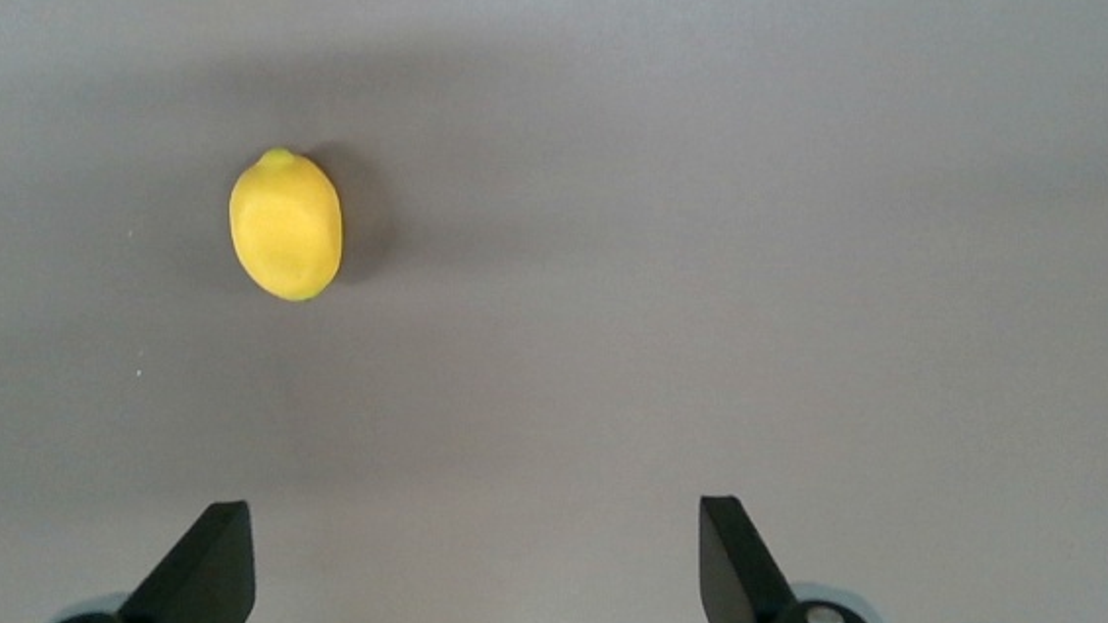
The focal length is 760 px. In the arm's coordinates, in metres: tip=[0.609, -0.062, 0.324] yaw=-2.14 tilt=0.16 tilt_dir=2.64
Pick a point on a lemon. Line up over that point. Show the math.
Lemon: at (283, 202)
Where the gripper would land: (497, 189)
Error right in the picture ≈ -0.118 m
Error up in the picture ≈ 0.006 m
Picture right, in the arm's axes = (cos(yaw), sin(yaw)) = (cos(-2.14), sin(-2.14)) = (-0.539, -0.842)
Picture up, in the arm's axes = (-sin(yaw), cos(yaw)) = (0.842, -0.539)
Move = error right · picture right + error up · picture up = -0.118 · (-0.539, -0.842) + 0.006 · (0.842, -0.539) = (0.069, 0.096) m
Goal = tip + move = (0.609, -0.062) + (0.069, 0.096) = (0.678, 0.034) m
Distance to move = √(0.069² + 0.096²) = 0.118 m
Lined up before moving (within 0.02 m)? 0.118 ≥ 0.02, so no
